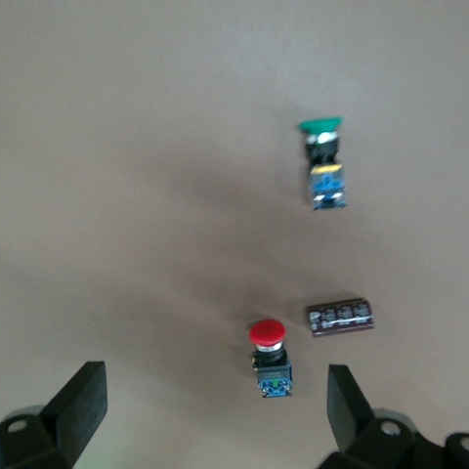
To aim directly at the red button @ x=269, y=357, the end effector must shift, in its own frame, down.
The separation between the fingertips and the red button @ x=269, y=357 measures 23.8 cm.
